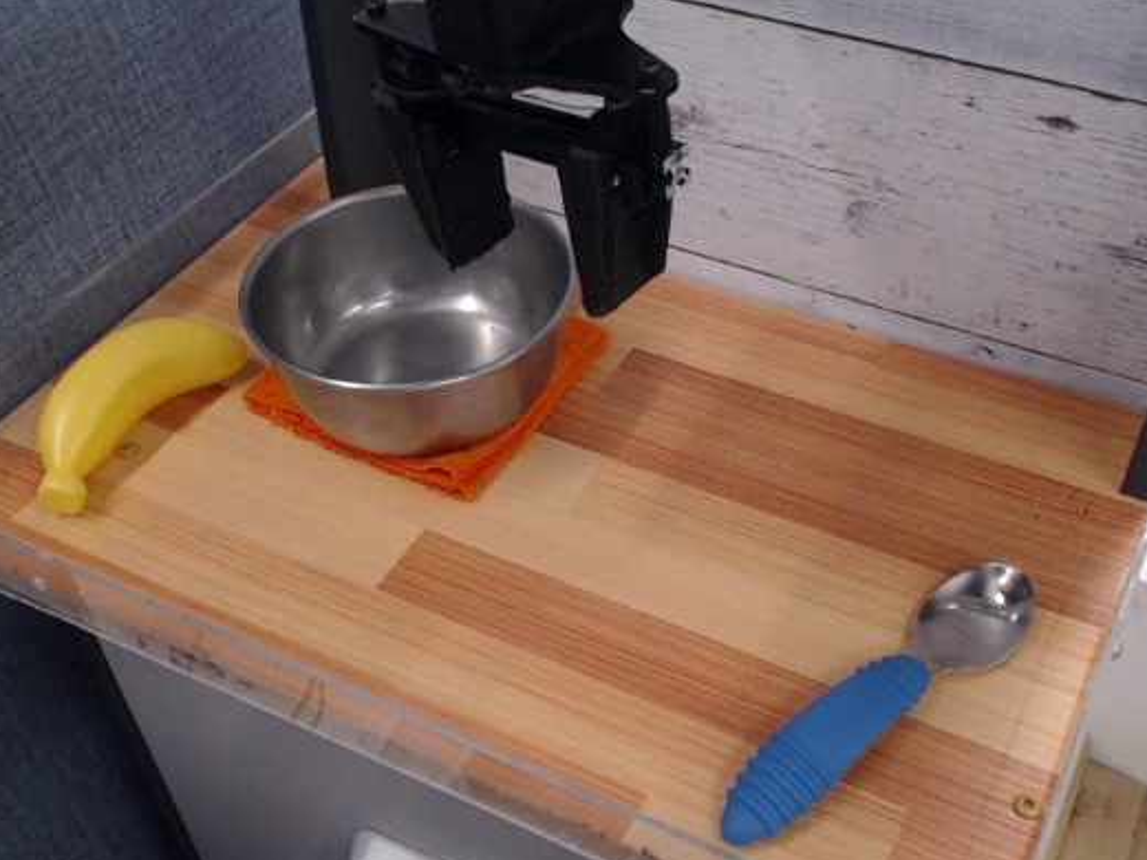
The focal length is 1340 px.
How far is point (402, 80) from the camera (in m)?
0.35
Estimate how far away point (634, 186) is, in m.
0.32
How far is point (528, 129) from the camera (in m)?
0.33
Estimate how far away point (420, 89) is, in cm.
35.2
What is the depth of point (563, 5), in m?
0.32
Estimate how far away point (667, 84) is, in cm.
30.1
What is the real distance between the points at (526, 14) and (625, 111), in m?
0.03
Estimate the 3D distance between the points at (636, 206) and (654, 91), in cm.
3.4
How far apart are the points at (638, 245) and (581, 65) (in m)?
0.05
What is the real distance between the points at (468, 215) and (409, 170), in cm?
2.2
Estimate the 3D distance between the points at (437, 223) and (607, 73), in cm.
8.1
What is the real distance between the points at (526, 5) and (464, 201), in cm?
7.4
